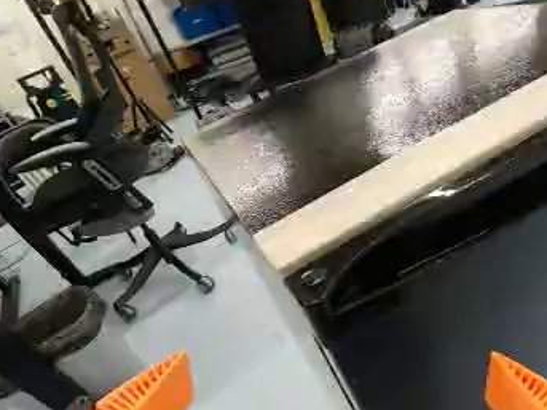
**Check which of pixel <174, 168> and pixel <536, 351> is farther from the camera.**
pixel <174, 168>

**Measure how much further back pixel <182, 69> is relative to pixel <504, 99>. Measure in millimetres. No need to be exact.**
4733 millimeters

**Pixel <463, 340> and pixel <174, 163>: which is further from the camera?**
pixel <174, 163>

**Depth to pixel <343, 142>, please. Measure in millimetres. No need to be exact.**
320 millimeters

